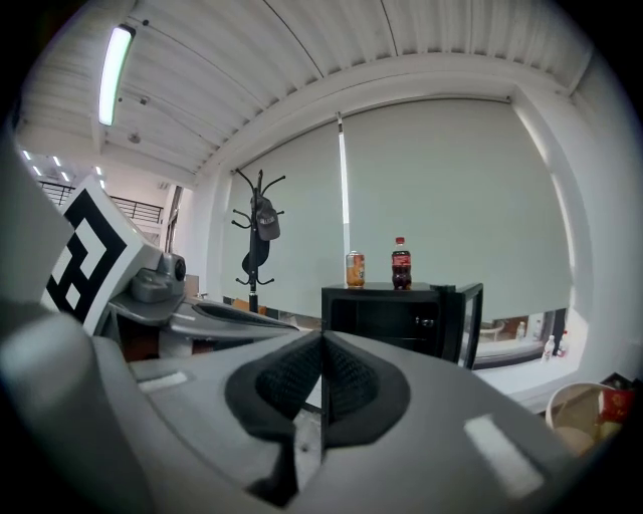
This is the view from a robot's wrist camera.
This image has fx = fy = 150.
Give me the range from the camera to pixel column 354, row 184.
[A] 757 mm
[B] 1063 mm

[B]

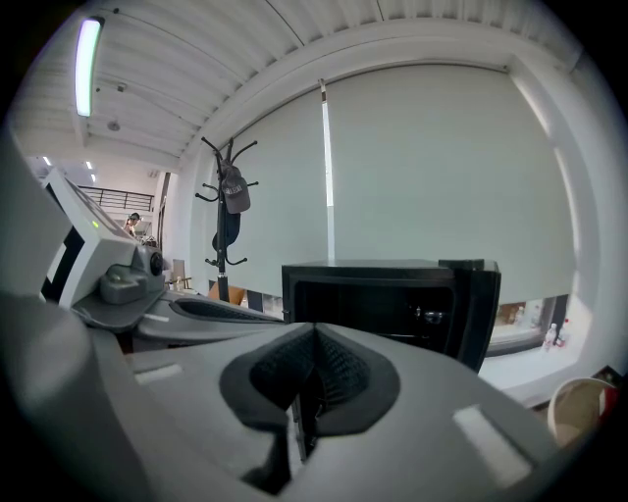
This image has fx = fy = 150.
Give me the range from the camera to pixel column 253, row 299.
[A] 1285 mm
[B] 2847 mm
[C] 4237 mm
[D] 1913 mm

[A]

